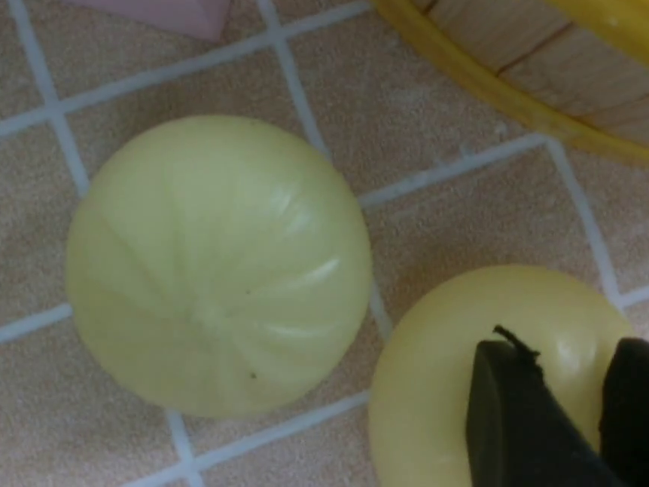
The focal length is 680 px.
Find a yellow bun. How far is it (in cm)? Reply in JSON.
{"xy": [218, 250], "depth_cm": 10.5}
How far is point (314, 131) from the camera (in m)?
0.143
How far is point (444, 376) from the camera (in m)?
0.120
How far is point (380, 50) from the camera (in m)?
0.144
